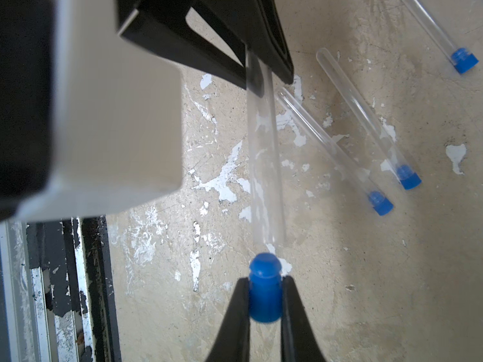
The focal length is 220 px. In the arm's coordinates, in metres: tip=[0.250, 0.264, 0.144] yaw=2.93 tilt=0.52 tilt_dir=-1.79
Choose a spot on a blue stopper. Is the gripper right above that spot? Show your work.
Blue stopper: at (265, 305)
Spot straight below the gripper: (262, 291)
Error right in the image ≈ 0.001 m
Error up in the image ≈ 0.000 m
Image right, in the arm's axes = (cos(yaw), sin(yaw)) = (cos(2.93), sin(2.93)) = (-0.978, 0.210)
Image up, in the arm's axes = (-sin(yaw), cos(yaw)) = (-0.210, -0.978)
Move = error right * image right + error up * image up = 0.001 * (-0.978, 0.210) + 0.000 * (-0.210, -0.978) = (-0.001, 0.000) m
New position = tip + move = (0.250, 0.264) + (-0.001, 0.000) = (0.249, 0.264) m
Distance to move = sqrt((-0.001)^2 + 0.000^2) = 0.001 m
Lined up (within 0.02 m)? 0.001 < 0.02, so yes
